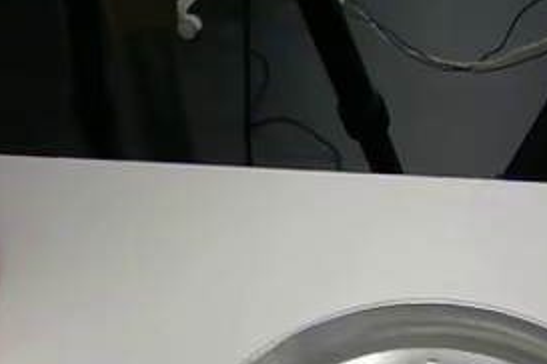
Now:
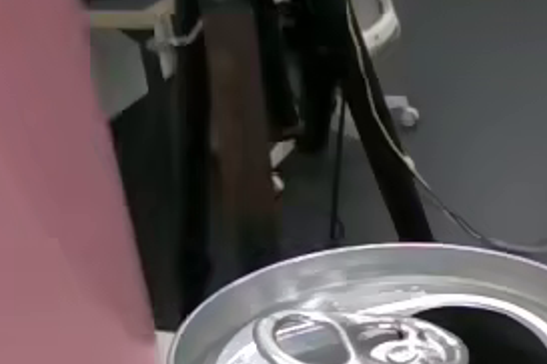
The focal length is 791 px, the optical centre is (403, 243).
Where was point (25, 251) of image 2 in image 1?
out of view
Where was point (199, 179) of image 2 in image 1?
[85, 0]
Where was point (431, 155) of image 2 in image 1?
out of view
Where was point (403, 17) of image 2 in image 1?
out of view
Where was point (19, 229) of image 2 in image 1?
out of view
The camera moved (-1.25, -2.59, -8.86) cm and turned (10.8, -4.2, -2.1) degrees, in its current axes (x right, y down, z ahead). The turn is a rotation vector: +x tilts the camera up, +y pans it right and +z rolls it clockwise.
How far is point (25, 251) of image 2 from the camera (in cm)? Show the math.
Match in image 1: out of view, so can't triangulate
Estimated depth: about 22.3 cm
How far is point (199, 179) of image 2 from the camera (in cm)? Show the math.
Match in image 1: (85, 0)
Lens distortion: small
With the camera's turn undone = (85, 0) rotated by (-10.8, 4.2, 2.1) degrees = (167, 150)
Shift in x = 167 - 199 = -32 px
Pixels from centre = 167 - 403 = -236 px
Depth = (focal length * move right - pixels from centre * move ahead) / shift = (791 * (-1.25) - (-236) * (-8.86)) / (-32) = (-988.75 - 2090.96) / (-32) = -3079.71 / (-32) = 96.2 cm
